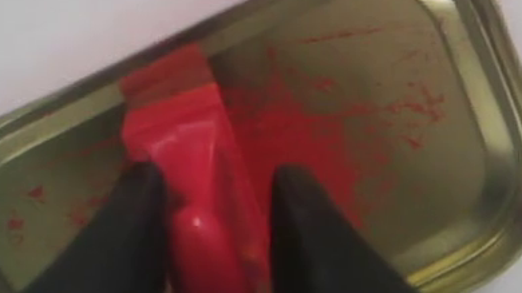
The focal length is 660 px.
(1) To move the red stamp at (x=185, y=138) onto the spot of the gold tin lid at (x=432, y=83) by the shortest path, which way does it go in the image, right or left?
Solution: right
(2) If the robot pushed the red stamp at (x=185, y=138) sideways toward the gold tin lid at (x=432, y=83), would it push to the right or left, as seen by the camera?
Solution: right
